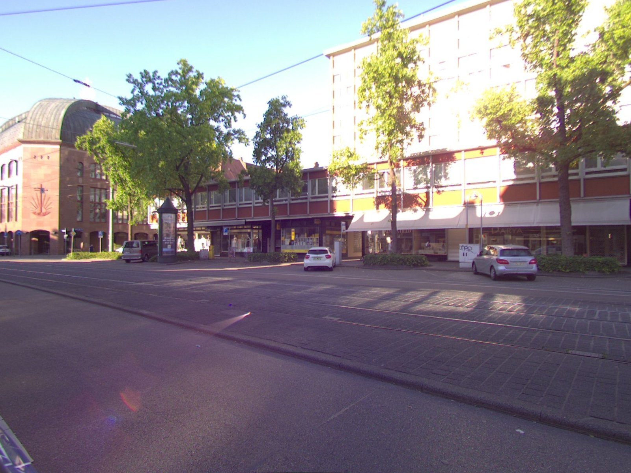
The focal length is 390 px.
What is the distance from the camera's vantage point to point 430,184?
28982 mm

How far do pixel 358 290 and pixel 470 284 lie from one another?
645 cm

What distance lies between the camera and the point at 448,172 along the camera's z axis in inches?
1116

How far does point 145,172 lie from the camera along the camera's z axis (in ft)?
122

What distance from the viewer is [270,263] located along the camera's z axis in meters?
30.3

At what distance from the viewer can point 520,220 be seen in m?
24.7

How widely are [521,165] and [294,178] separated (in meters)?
16.1

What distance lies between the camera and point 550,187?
2450 centimetres

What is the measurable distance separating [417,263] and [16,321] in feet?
69.6

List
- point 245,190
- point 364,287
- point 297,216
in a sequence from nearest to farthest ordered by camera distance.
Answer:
1. point 364,287
2. point 297,216
3. point 245,190

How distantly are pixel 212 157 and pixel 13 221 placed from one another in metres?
45.1

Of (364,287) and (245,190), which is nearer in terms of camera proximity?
(364,287)

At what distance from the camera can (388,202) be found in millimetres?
30935

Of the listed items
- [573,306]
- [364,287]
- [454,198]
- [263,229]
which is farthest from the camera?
[263,229]

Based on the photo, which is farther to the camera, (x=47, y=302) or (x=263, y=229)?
(x=263, y=229)

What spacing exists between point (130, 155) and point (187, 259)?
423 inches

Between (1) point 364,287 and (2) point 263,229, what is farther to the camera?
(2) point 263,229

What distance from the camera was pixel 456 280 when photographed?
1820 centimetres

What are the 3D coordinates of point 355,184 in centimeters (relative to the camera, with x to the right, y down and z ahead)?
(275, -351, 2742)

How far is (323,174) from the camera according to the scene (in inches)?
1356

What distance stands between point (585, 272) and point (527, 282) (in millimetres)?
4005

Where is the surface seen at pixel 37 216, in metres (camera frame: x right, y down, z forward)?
(-40.13, -2.77, 55.58)

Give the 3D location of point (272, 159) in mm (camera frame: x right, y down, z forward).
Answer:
(-3492, -6151, 32086)
